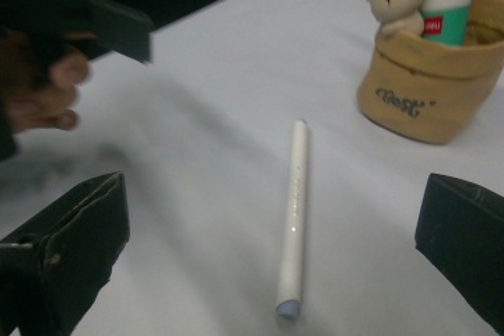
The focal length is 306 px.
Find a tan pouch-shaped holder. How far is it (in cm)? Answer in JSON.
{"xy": [443, 77], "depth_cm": 17.7}
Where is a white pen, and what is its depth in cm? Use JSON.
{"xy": [294, 213], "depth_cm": 19.1}
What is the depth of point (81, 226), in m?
0.07
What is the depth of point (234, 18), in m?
0.40
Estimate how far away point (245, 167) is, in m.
0.23
